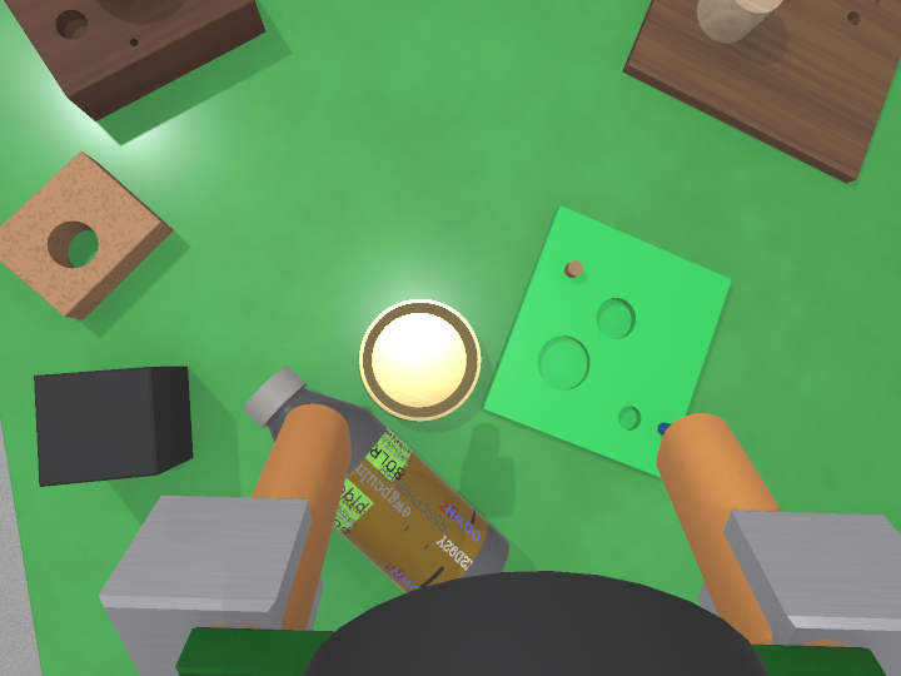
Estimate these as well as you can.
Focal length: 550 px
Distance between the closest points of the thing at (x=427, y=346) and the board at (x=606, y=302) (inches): 0.4
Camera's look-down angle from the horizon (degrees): 82
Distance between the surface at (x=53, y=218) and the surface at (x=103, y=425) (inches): 4.4
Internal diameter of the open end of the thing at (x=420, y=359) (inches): 2.4
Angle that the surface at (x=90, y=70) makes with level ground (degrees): 0
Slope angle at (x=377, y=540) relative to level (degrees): 28
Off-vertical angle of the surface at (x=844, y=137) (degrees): 90
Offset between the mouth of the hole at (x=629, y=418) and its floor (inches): 0.2
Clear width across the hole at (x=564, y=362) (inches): 1.2
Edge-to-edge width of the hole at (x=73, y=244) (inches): 0.9
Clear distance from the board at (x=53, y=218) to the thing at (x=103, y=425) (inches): 1.1
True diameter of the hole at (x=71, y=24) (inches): 0.6
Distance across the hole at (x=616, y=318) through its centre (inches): 0.9
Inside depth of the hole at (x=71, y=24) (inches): 0.3
